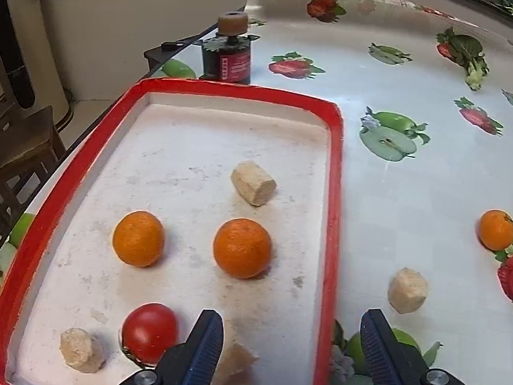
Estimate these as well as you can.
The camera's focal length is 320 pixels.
### Subtracting the camera distance of the pale cylindrical chunk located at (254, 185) from that of the red cherry tomato located at (151, 328), is the result positive or negative?
Negative

### If you moved straight from the lens to each object at the same pace, which trip, to the red cherry tomato located at (151, 328) or the pale cylindrical chunk, would be quicker?
The red cherry tomato

### If the tangerine located at (242, 244) and the red cherry tomato located at (151, 328) were packed in a box in reverse order from how the photo shows them, which side would the tangerine located at (242, 244) be on, left or right?
Left

### Were the wrist camera rolled upside down about its lens axis, would the tangerine located at (242, 244) show up to the right or left of the red cherry tomato located at (151, 328)?
Left

